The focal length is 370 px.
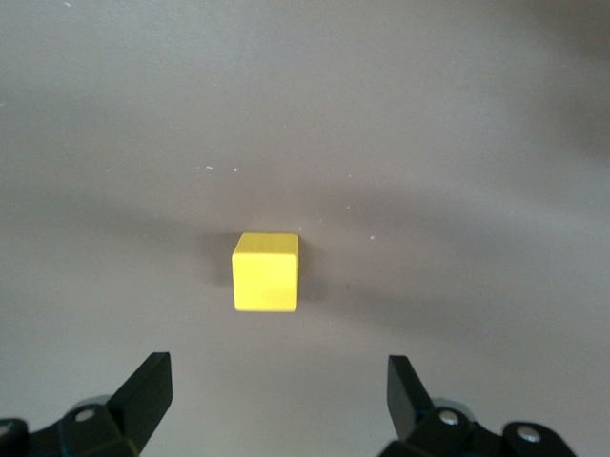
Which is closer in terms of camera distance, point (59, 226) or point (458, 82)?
point (458, 82)

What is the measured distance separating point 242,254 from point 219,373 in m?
0.165

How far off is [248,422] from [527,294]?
1.029 feet

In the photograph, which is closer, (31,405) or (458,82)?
(458,82)

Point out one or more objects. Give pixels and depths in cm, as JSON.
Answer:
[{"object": "block", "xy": [266, 272], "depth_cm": 28.3}]

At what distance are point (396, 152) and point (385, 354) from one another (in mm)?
200

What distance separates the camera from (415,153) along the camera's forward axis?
0.302 m

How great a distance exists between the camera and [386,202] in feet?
1.036

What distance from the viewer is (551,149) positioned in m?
0.302

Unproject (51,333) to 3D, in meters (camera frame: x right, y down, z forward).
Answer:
(-0.251, 0.102, 0.359)

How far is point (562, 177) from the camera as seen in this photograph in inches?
12.18

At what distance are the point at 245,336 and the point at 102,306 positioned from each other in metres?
0.139

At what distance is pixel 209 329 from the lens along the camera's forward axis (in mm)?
358

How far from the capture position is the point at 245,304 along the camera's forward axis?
29.1 cm

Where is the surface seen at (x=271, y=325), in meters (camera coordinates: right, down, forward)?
(-0.035, 0.092, 0.357)

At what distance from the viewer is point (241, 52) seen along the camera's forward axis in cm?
27.7

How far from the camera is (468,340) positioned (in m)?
0.363

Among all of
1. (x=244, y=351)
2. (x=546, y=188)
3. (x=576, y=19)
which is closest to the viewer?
(x=576, y=19)
